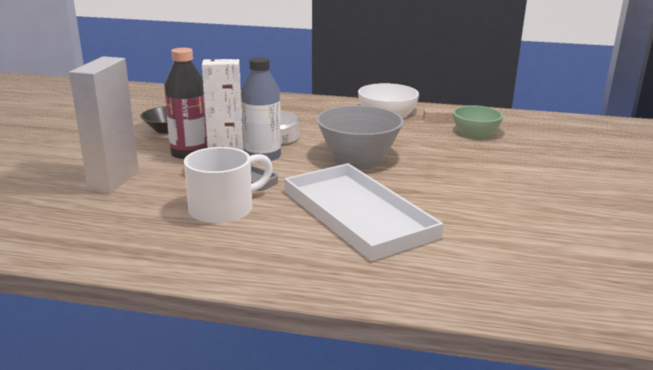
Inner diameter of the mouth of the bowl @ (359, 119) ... 12.5 cm
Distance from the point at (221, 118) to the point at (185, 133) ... 7.7 cm
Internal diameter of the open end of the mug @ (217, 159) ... 7.7 cm
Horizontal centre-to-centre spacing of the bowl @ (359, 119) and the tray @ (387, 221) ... 18.2 cm
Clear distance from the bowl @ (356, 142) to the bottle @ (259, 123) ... 5.6 cm
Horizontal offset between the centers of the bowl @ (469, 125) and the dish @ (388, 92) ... 17.8 cm
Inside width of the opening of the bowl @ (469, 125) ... 7.7 cm
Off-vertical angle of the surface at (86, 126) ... 0°
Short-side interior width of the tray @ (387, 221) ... 9.9 cm
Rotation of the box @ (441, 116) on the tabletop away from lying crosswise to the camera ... 2°
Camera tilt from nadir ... 65°
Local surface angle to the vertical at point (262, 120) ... 0°
